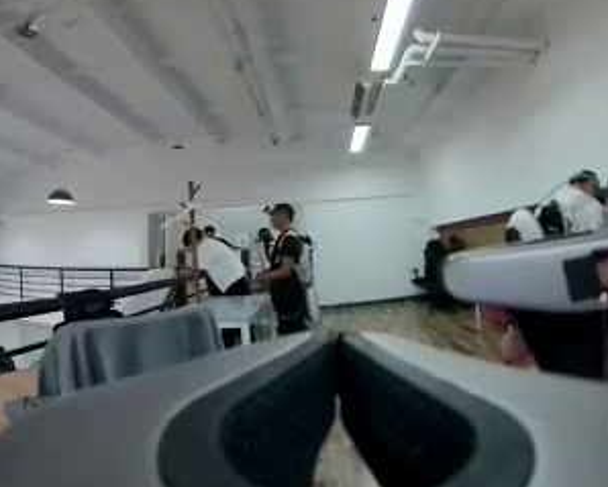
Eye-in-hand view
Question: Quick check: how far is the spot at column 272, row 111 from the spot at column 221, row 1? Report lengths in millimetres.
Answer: 2247 mm

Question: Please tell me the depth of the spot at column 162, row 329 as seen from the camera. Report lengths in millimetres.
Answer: 503 mm

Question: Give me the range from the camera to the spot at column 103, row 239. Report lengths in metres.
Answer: 5.960 m

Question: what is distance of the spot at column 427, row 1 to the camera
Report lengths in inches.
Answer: 81.9 in

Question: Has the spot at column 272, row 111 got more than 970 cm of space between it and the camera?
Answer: no

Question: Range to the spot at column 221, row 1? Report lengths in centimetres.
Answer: 207.4 cm

